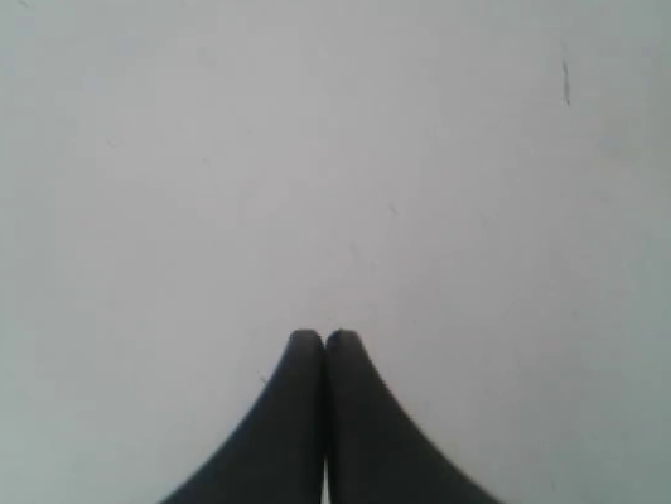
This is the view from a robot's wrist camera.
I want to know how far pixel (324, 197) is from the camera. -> 27.8 centimeters.
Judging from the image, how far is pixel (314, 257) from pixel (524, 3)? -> 21.3 centimeters.
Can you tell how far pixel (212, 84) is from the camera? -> 29.3 centimeters.
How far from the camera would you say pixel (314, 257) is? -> 26.4 centimeters.
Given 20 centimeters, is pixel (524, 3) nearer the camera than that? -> No.
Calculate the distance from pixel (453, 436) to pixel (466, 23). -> 22.4 centimeters.
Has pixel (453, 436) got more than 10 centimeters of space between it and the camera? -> Yes.
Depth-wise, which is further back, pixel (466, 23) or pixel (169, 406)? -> Pixel (466, 23).
